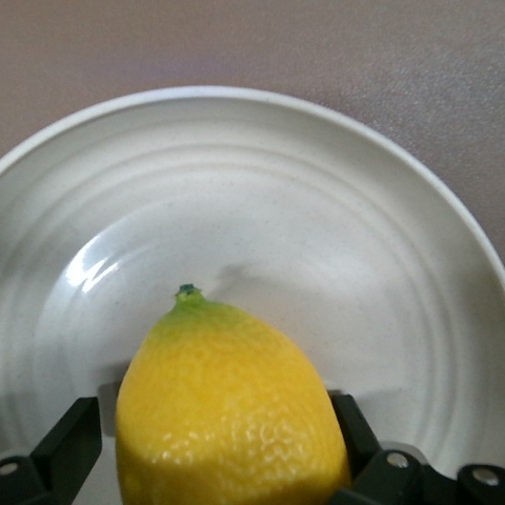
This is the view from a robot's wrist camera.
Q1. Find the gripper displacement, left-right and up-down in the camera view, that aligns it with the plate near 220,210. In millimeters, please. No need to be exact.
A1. 3 millimeters to the right and 77 millimeters up.

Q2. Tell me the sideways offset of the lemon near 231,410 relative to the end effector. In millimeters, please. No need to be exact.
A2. 7 millimeters to the right.

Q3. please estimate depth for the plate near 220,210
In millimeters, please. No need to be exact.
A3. Around 141 millimeters.

